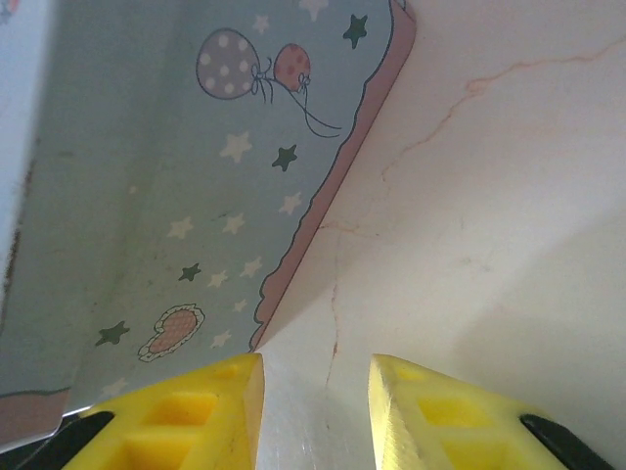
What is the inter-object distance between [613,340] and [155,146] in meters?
0.088

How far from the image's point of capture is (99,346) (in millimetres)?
80

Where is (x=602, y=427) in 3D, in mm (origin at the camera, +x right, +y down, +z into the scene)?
(54, 36, 71)

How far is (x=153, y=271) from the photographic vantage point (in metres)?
0.080

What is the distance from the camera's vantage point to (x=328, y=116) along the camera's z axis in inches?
3.51

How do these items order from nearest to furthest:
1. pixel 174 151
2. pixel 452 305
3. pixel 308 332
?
pixel 174 151 < pixel 452 305 < pixel 308 332

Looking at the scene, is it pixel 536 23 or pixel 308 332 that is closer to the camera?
pixel 536 23

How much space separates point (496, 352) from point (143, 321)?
0.256 feet

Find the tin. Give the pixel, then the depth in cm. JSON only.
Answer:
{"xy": [176, 176], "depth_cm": 7.1}

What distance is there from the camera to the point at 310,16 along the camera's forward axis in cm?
7.0

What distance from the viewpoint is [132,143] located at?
0.061 meters

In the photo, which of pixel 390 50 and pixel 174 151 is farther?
pixel 390 50

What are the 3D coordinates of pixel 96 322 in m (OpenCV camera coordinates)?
(-0.043, 0.017, 0.076)

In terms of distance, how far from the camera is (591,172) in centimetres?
7.2

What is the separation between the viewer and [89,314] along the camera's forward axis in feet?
0.243

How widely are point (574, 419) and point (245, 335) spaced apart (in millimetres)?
85

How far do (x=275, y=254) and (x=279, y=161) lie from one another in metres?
0.029

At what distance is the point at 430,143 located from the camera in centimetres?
9.2
